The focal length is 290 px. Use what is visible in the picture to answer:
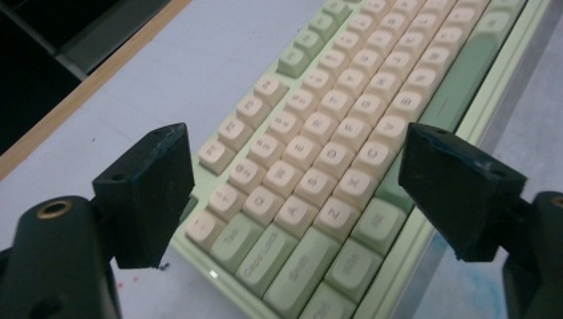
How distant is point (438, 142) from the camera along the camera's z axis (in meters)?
0.084

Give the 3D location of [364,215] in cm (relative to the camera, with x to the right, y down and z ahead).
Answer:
(3.9, 2.6, 13.5)

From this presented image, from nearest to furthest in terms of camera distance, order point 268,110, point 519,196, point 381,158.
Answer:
point 519,196
point 381,158
point 268,110

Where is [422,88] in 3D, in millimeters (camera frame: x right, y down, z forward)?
(79, -40, 161)

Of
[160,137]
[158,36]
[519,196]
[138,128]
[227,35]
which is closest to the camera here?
[519,196]

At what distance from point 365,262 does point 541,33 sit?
197 mm

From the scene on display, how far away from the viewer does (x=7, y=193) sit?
0.289 meters

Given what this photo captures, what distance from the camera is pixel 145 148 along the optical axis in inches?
3.32

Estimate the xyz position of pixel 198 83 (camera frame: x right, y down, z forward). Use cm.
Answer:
(-8.3, -7.6, 28.6)

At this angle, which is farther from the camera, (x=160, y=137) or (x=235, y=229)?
(x=235, y=229)

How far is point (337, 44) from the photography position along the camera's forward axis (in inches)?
7.65

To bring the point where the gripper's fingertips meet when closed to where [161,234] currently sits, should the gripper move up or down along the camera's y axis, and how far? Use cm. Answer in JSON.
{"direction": "down", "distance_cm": 2.6}

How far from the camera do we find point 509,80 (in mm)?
161

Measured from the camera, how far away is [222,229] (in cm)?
15.4

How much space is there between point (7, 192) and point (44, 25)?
1.359 m

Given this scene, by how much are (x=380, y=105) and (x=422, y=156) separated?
8.2 centimetres

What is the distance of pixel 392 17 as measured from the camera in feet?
0.646

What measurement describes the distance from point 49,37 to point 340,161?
1.628 m

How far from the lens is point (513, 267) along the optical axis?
6.6 centimetres

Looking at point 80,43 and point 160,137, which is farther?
point 80,43

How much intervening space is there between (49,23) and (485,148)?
1.678m

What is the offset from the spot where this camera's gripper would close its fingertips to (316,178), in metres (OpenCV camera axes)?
(0.014, 0.015, 0.044)

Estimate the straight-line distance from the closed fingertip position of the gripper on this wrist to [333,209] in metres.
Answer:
0.048

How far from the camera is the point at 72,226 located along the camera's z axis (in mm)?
63

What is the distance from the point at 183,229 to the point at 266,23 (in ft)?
0.769

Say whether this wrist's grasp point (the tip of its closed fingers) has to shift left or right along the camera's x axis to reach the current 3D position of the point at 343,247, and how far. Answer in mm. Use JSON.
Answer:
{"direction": "right", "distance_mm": 24}
